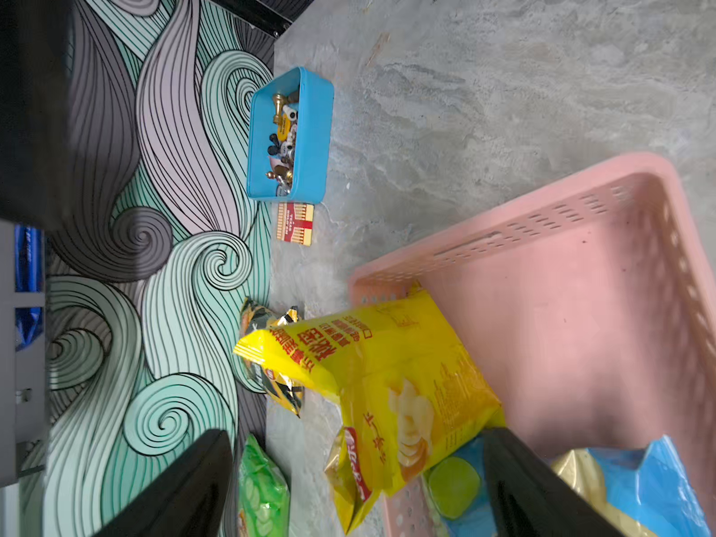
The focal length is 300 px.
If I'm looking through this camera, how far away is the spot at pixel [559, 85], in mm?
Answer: It's about 260mm away.
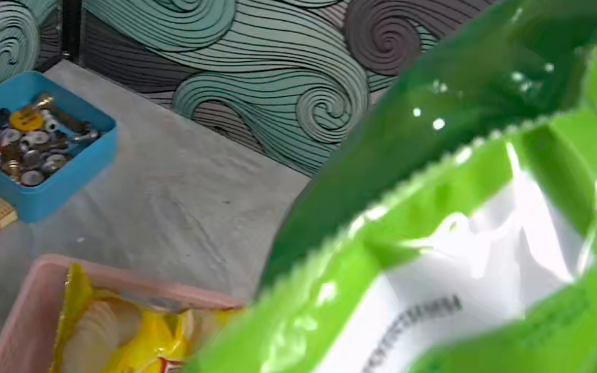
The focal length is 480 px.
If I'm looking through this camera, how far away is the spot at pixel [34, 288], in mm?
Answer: It's about 469mm away.
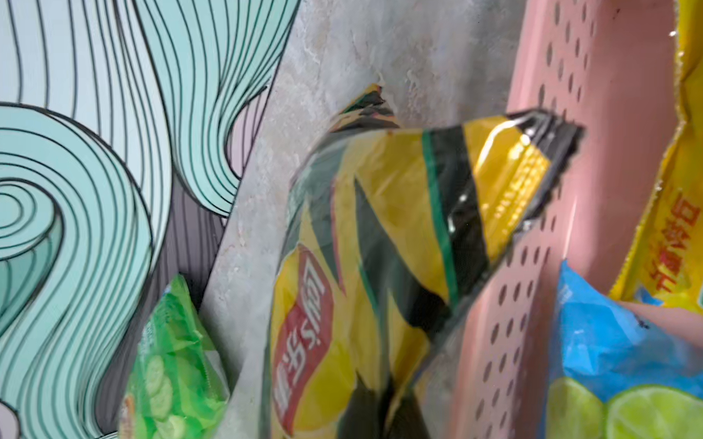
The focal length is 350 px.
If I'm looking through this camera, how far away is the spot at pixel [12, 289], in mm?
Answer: It's about 374mm away.
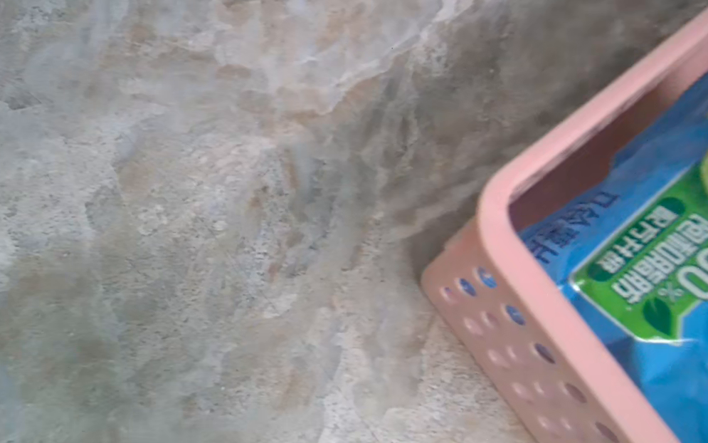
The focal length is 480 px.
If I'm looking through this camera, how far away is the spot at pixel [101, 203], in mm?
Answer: It's about 202mm away.
